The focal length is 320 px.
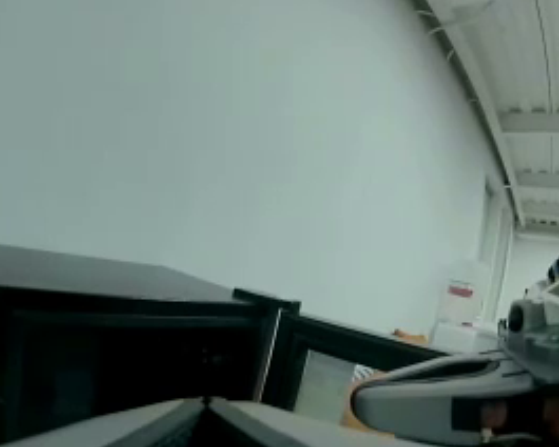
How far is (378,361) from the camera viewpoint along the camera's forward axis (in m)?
0.381

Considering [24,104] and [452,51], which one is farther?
[452,51]

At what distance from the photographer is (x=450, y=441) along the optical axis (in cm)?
15.4

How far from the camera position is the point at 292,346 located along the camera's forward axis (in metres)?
0.422

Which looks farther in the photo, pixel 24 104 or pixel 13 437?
pixel 24 104

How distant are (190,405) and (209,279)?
718 mm

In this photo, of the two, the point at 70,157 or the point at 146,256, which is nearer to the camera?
the point at 70,157

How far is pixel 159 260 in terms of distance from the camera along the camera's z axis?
2.239 ft

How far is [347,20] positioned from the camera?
3.994 feet

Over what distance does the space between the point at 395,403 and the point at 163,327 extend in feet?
0.836

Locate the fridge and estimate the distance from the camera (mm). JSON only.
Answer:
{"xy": [119, 355], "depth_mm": 563}

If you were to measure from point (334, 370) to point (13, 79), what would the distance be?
0.727 m

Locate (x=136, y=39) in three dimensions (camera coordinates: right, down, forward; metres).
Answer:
(-0.297, -0.418, 0.606)

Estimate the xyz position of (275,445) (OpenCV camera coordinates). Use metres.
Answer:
(0.001, 0.055, 0.069)

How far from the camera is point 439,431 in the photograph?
0.514 ft

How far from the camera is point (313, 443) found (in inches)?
2.79

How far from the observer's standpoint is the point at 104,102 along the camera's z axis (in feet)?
1.860

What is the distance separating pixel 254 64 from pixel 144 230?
0.563m
